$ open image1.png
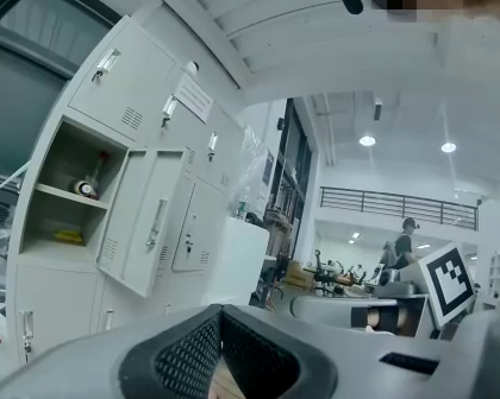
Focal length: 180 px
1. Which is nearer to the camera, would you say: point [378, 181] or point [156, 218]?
Point [156, 218].
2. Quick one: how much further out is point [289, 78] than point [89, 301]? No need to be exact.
47 inches.
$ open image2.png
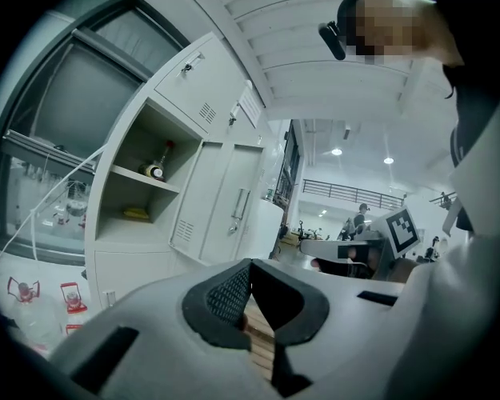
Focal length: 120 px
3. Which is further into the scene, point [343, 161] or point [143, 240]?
Point [343, 161].
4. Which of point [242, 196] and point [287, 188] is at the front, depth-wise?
Point [242, 196].
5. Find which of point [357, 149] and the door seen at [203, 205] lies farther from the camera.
Point [357, 149].
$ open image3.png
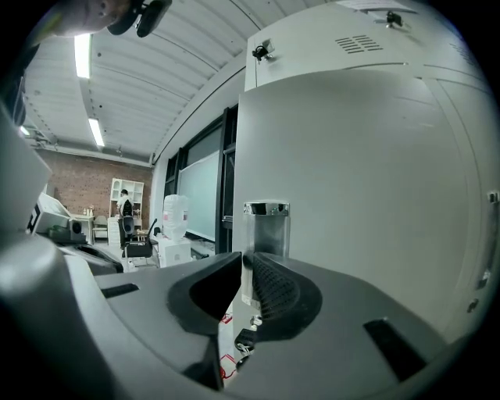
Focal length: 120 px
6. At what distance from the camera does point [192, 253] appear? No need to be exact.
61 inches.
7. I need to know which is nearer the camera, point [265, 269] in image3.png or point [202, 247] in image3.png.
Point [265, 269] in image3.png.
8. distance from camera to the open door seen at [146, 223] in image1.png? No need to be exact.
17 inches.
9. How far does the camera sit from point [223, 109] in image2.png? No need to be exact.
18 inches.
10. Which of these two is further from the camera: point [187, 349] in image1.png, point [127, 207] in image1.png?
Point [127, 207] in image1.png.
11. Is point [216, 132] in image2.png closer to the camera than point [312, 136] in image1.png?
Yes.
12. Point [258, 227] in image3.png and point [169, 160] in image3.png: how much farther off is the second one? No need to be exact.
120 inches.
